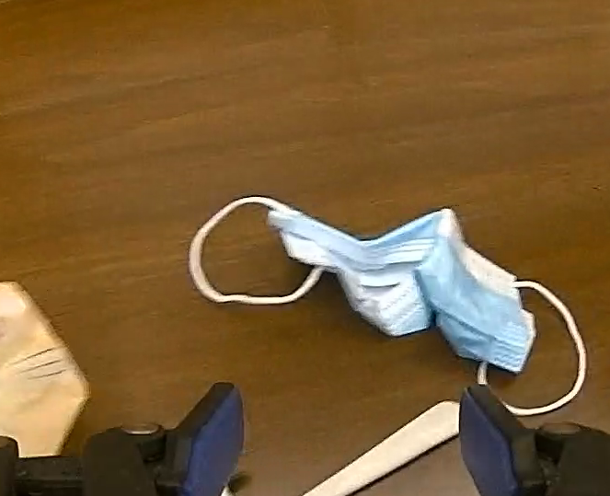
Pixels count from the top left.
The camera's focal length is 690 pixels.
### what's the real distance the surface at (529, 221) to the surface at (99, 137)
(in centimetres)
23.9

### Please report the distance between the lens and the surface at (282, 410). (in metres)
0.275

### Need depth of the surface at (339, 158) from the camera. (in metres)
0.357

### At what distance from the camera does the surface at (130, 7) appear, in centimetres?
45.5

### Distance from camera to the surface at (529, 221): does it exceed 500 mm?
nope

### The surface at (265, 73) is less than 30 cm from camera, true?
nope

